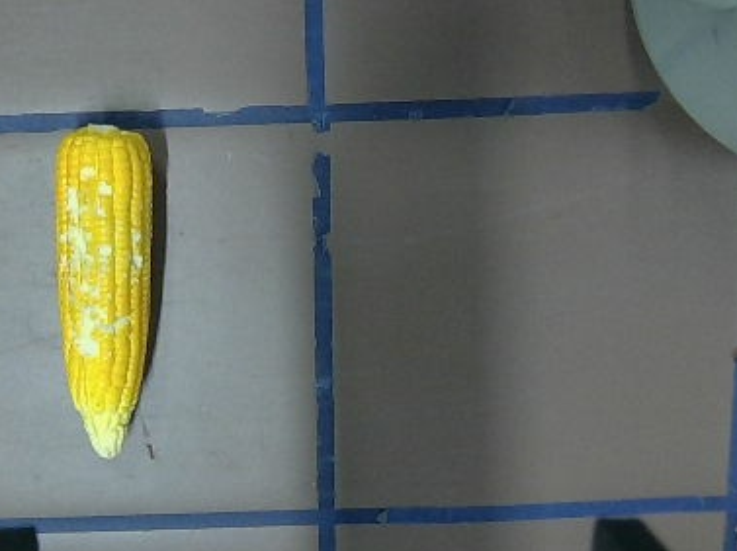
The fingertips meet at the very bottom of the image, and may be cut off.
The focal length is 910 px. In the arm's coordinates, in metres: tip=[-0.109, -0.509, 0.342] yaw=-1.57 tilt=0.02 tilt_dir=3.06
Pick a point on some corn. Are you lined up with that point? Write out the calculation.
Corn: at (100, 163)
Where the gripper would land: (265, 241)
Gap right in the picture ≈ -0.082 m
Gap up in the picture ≈ 0.049 m
Picture right, in the arm's axes = (cos(yaw), sin(yaw)) = (cos(-1.57), sin(-1.57)) = (0.001, -1.000)
Picture up, in the arm's axes = (-sin(yaw), cos(yaw)) = (1.000, 0.001)
Move = gap right * picture right + gap up * picture up = -0.082 * (0.001, -1.000) + 0.049 * (1.000, 0.001) = (0.049, 0.082) m
New position = tip + move = (-0.109, -0.509) + (0.049, 0.082) = (-0.060, -0.427) m
Length of the move = sqrt(0.049^2 + 0.082^2) = 0.096 m
Lined up (within 0.02 m)? 0.096 >= 0.02, so no
